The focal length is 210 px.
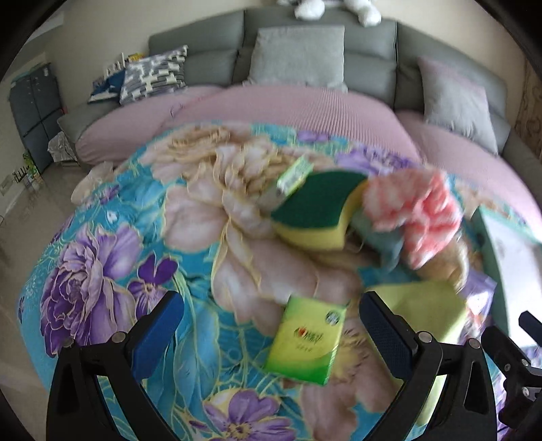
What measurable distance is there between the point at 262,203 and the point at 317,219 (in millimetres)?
80

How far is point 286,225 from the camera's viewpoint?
0.19 metres

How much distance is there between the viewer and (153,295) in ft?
0.57

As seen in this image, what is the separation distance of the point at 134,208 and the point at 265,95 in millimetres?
530

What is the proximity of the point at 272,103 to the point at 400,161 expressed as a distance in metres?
0.38

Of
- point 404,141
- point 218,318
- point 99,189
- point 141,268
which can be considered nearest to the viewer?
point 218,318

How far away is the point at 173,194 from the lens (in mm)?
256

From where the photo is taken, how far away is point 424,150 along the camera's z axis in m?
0.42

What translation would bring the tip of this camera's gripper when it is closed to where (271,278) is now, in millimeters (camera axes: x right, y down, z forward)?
(1, 7, 61)

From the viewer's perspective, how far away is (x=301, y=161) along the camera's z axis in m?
0.23

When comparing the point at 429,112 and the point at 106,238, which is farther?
the point at 429,112

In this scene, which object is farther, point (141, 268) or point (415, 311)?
point (141, 268)

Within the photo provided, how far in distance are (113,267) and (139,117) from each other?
733mm

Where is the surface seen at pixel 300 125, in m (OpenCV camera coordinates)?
(0.068, -0.240, 0.413)

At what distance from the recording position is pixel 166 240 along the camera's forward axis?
0.21 meters

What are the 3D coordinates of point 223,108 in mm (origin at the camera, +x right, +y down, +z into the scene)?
(-131, -351, 500)

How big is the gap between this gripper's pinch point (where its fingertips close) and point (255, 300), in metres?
0.06

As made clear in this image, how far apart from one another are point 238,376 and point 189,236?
152mm

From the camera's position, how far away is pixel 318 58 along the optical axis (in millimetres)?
581

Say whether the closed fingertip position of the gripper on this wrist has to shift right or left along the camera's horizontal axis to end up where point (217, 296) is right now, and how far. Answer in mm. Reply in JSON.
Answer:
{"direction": "left", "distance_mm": 47}

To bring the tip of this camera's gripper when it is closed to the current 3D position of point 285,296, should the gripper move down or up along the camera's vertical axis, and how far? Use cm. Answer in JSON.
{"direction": "down", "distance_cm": 2.2}

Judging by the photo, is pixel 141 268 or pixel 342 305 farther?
pixel 141 268

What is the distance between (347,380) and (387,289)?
86 millimetres

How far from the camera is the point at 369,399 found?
4.46 inches

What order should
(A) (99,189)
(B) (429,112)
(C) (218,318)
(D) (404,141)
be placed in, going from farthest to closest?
(B) (429,112)
(D) (404,141)
(A) (99,189)
(C) (218,318)

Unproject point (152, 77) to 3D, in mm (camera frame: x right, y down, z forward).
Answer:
(-611, -806, 719)

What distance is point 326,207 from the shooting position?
177 millimetres
